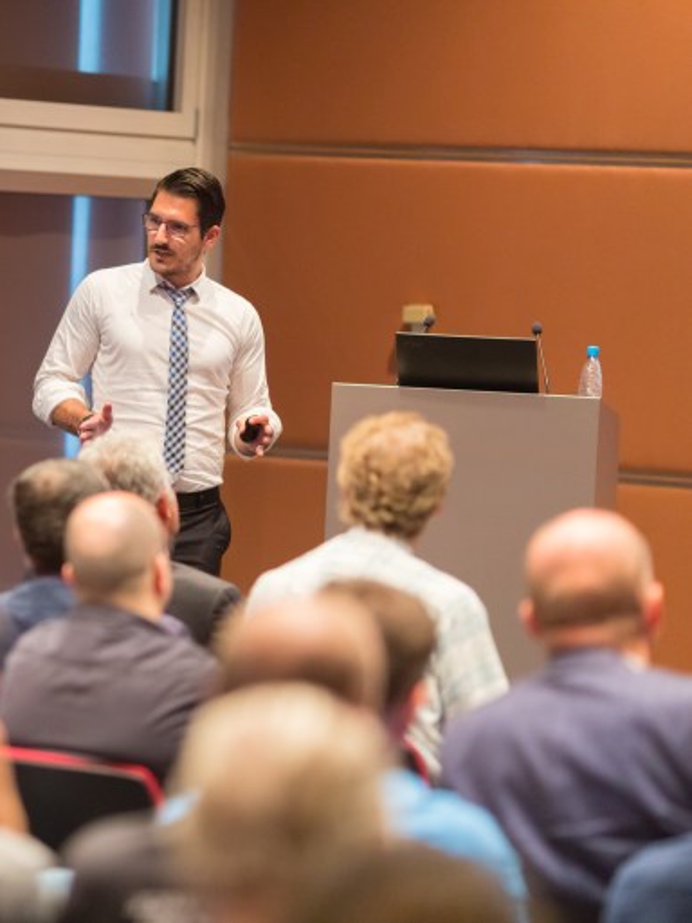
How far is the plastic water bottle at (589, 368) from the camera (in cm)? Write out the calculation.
Edges: (594, 344), (590, 398)
Physical span ≈ 17.0 cm
Span in the image = √((594 − 590)² + (398 − 344)²) = 54 px
Focal length ≈ 3640 px
Distance from the camera = focal length × physical span / span in the image = 3640 × 17.0 / 54 = 1145.9 cm
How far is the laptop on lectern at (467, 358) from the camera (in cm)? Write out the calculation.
Edges: (395, 359), (539, 365)
Physical span ≈ 38.6 cm
Span in the image = √((539 − 395)² + (365 − 359)²) = 144 px
Distance from the camera = focal length × physical span / span in the image = 3640 × 38.6 / 144 = 975.7 cm
